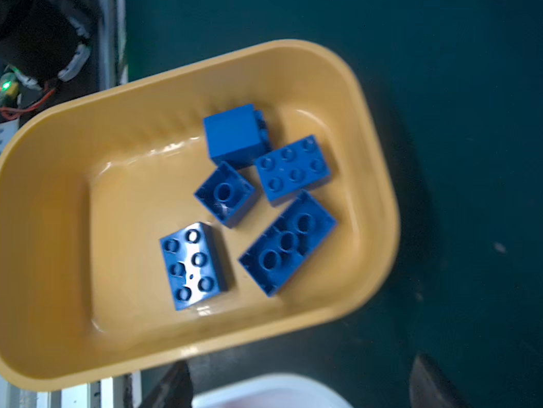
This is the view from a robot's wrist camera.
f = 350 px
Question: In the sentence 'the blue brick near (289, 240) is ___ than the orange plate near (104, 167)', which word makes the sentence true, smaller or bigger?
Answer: smaller

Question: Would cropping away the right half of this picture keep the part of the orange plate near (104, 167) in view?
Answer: yes

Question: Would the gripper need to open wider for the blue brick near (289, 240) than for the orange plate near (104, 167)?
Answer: no

